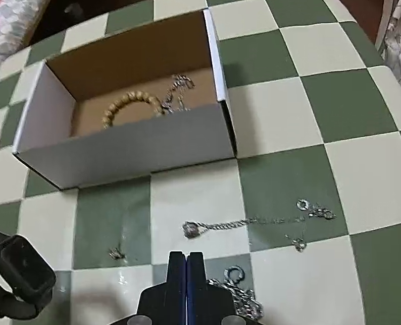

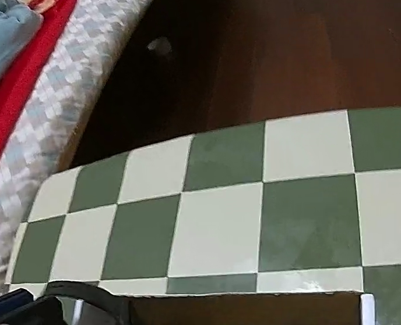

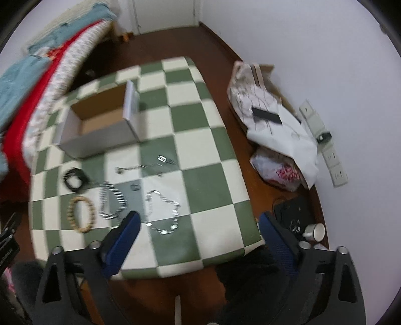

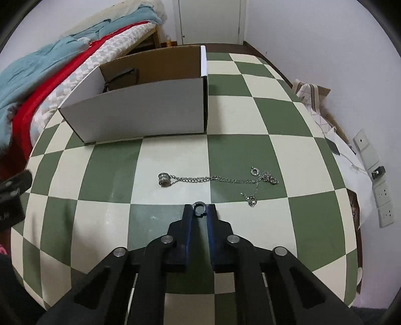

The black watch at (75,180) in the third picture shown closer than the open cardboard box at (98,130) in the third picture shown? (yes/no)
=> no
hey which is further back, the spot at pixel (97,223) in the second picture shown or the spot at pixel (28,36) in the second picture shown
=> The spot at pixel (28,36) in the second picture shown is more distant.
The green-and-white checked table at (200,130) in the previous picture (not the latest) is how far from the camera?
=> Around 313 millimetres.
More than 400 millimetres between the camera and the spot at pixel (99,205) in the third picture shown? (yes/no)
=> no
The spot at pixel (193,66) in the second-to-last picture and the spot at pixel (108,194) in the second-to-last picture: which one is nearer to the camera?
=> Closer: the spot at pixel (108,194) in the second-to-last picture
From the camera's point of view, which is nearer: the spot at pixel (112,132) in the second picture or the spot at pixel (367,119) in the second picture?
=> That's the spot at pixel (367,119) in the second picture.
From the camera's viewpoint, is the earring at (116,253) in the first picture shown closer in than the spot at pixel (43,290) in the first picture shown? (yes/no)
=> no
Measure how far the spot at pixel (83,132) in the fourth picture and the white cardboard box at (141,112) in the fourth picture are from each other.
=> Around 95 millimetres.
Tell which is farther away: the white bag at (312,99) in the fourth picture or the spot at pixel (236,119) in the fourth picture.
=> It's the white bag at (312,99) in the fourth picture.
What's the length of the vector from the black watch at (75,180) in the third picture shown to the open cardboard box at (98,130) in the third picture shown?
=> Best guess: 142 millimetres.
